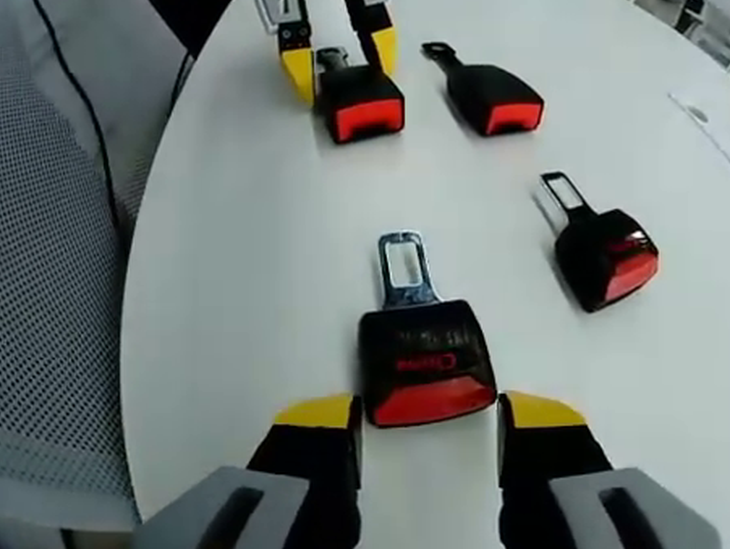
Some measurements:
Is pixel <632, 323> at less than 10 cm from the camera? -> No.
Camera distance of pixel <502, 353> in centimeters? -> About 14.8 cm.
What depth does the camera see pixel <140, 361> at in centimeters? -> About 15.1 cm.
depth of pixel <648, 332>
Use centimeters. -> About 14.4 cm.
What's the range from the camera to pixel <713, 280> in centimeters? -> About 15.4 cm.
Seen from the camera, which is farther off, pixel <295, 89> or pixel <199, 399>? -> Pixel <295, 89>.
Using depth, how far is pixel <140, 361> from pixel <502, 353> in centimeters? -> About 18.4 cm.
